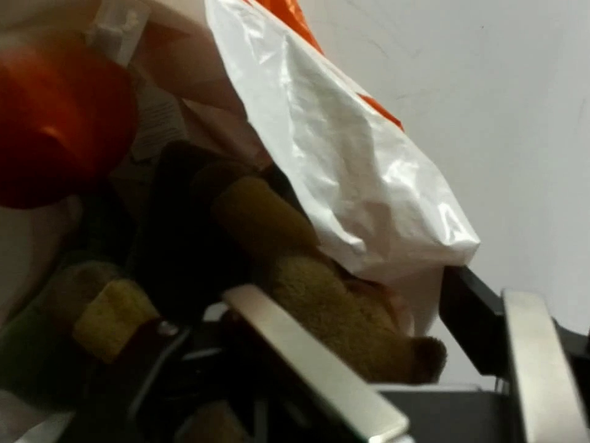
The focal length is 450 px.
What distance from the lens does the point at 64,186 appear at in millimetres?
177

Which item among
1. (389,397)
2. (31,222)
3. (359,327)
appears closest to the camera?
(389,397)

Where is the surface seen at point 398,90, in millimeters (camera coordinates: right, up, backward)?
(57, 72, -253)

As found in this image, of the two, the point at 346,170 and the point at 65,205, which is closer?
the point at 346,170

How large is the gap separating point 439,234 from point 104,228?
165 mm

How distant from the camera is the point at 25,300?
0.24 metres

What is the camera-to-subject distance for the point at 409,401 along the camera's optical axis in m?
0.09

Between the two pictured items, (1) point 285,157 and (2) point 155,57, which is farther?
(2) point 155,57

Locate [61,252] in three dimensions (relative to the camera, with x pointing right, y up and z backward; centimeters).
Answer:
(-12.7, -1.7, -24.0)

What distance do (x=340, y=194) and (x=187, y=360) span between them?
73 mm

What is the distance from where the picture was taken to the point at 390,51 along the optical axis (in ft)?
0.82

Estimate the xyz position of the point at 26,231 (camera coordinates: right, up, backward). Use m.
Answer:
(-0.145, -0.005, -0.238)

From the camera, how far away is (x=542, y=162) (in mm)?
272

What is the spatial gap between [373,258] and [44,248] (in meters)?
0.19

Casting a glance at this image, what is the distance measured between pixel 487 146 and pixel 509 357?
0.19m

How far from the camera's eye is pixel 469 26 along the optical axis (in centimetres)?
25.4

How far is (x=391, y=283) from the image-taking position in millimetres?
160

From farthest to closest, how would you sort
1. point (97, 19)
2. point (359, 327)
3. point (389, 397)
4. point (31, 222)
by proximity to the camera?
point (31, 222)
point (97, 19)
point (359, 327)
point (389, 397)

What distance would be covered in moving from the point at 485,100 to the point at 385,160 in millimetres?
146

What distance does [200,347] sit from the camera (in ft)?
0.37

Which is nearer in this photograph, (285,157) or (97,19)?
(285,157)

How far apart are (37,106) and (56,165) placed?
22 millimetres

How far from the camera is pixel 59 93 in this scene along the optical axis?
16.4 centimetres
